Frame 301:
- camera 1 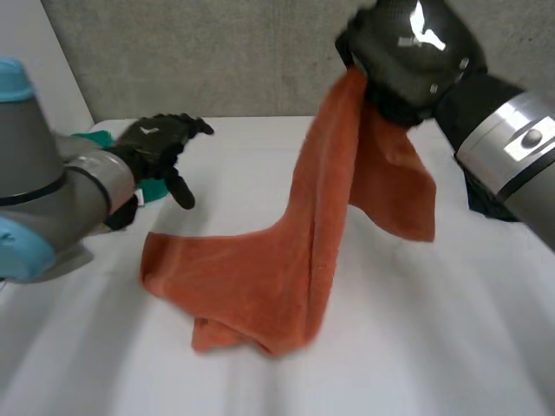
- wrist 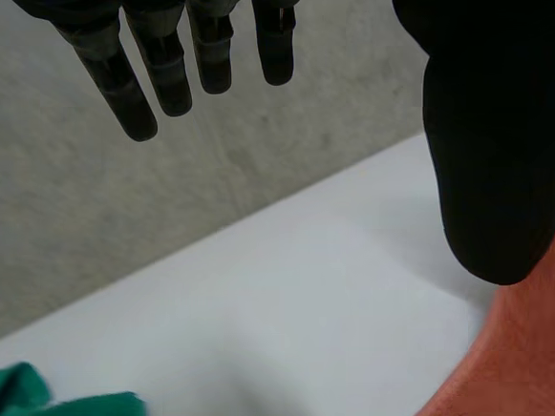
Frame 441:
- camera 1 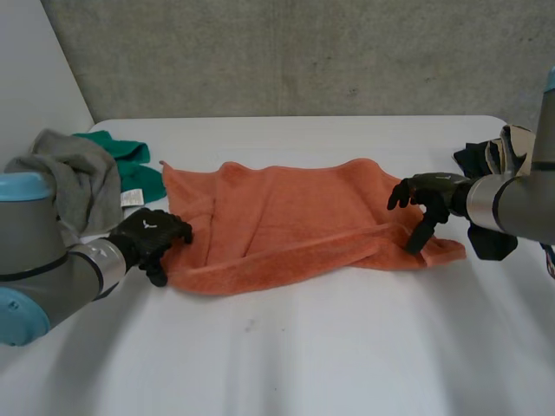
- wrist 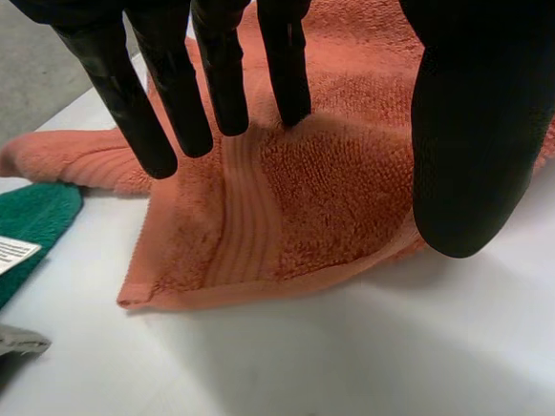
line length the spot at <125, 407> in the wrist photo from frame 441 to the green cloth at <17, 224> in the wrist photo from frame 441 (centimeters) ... 17
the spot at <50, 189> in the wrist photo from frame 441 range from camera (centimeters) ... 27
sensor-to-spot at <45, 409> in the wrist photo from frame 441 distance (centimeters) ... 15
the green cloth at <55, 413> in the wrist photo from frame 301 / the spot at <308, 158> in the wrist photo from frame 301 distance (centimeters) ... 55
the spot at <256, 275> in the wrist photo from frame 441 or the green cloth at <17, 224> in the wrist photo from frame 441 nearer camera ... spot at <256, 275> in the wrist photo from frame 441
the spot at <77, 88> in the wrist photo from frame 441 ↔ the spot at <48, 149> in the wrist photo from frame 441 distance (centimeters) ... 36
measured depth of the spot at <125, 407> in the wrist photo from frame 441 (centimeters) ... 14
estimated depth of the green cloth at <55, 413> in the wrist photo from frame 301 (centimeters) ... 30
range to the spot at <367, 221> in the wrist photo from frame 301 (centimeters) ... 53
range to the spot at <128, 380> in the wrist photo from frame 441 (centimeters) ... 15
